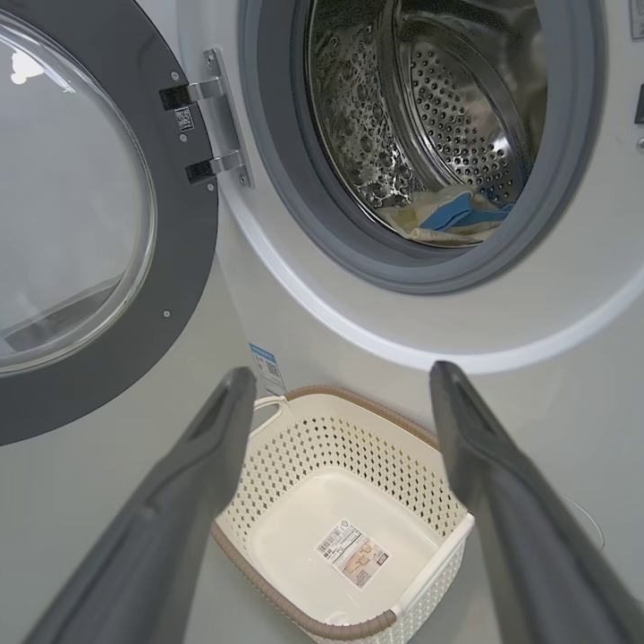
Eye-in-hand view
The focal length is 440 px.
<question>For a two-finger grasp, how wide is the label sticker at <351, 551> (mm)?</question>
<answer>Looks like 50 millimeters.</answer>
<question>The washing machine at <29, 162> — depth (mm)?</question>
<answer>The washing machine at <29, 162> sits about 373 millimeters away.</answer>
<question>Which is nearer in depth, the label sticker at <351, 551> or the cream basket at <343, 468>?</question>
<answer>The nearer one is the label sticker.</answer>
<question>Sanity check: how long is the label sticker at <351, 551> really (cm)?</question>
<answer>About 7.2 centimeters.</answer>
